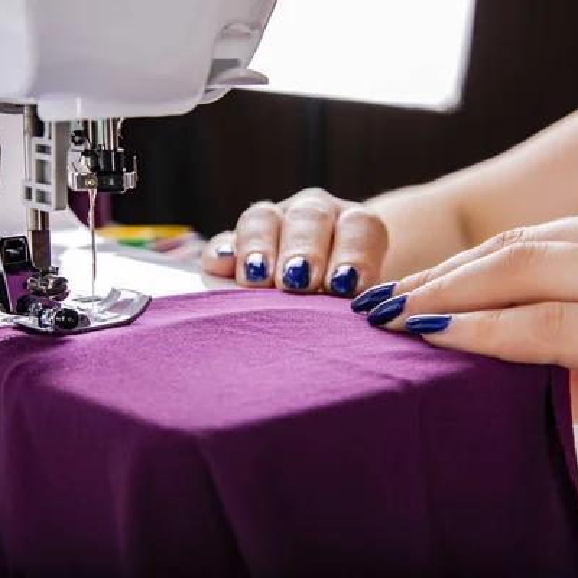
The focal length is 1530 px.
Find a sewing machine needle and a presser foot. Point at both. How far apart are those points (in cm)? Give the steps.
Sewing machine needle: pixel (93, 244), depth ≈ 39.1 cm
Presser foot: pixel (51, 295), depth ≈ 38.5 cm
Difference in the image plane ≈ 1.6 cm
Depth difference = 39.1 - 38.5 = 0.6 cm
Straight-line distance = sqrt(difference in the image plane^2 + depth difference^2) = sqrt(1.6^2 + 0.6^2) = 1.7 cm
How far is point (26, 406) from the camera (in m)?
0.336
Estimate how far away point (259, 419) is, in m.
0.312
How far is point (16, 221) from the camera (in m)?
0.516
